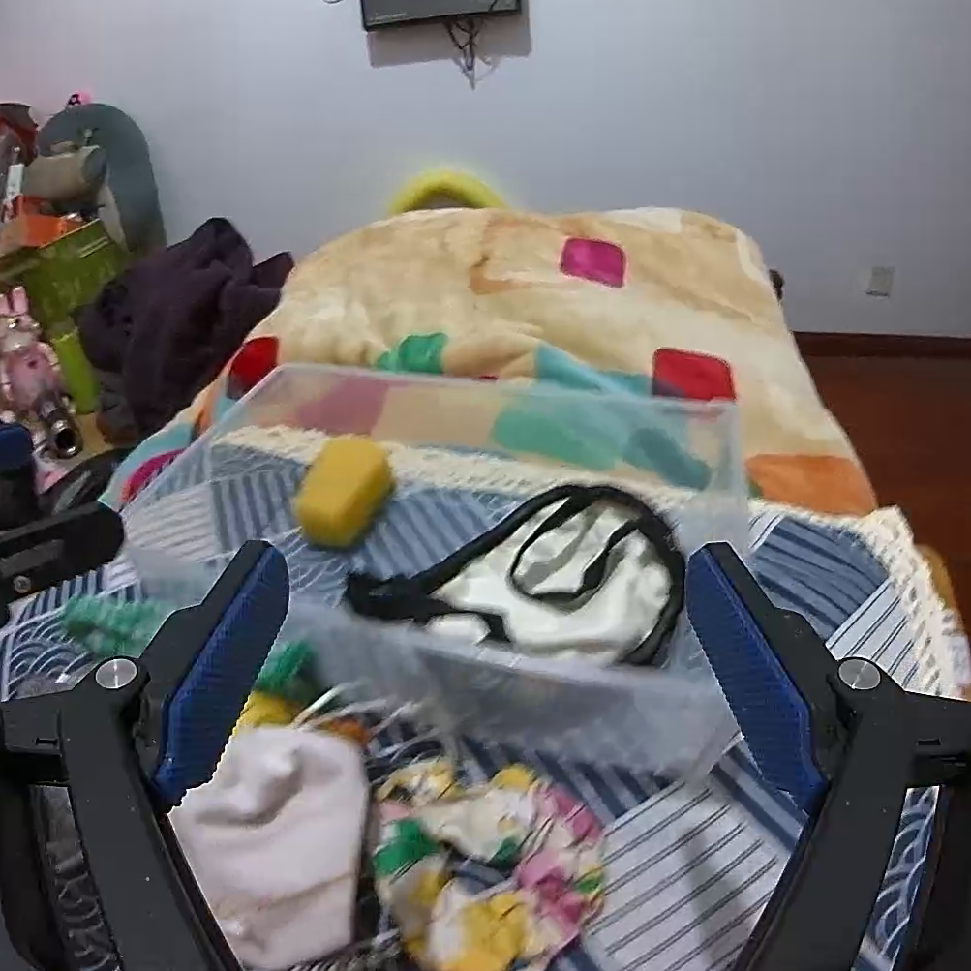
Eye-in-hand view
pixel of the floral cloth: x=492, y=872
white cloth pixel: x=269, y=834
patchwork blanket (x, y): x=531, y=282
